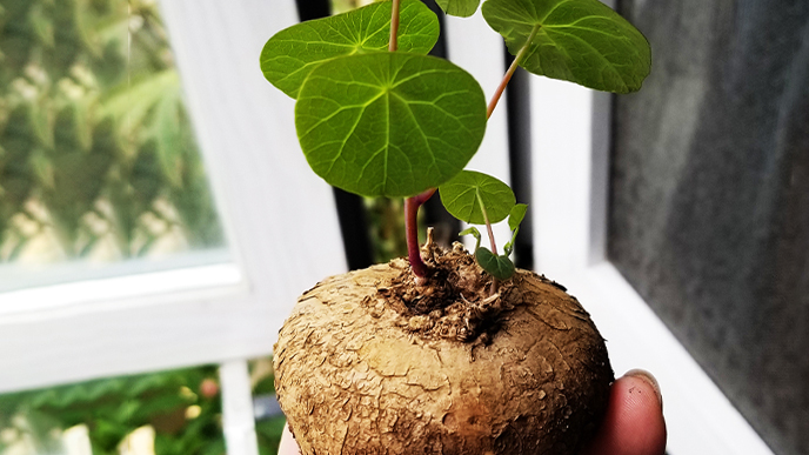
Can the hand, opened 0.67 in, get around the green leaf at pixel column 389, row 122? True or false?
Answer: False.
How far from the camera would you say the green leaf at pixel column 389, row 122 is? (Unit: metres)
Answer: 0.240
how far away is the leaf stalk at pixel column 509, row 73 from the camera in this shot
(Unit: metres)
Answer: 0.272
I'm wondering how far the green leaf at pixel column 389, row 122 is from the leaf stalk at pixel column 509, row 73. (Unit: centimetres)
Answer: 4.4
